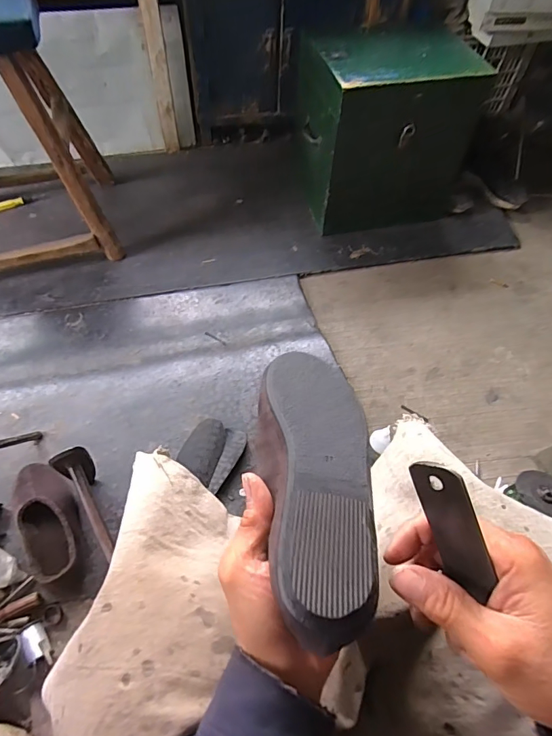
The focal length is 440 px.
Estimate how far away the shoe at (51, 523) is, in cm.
73.3
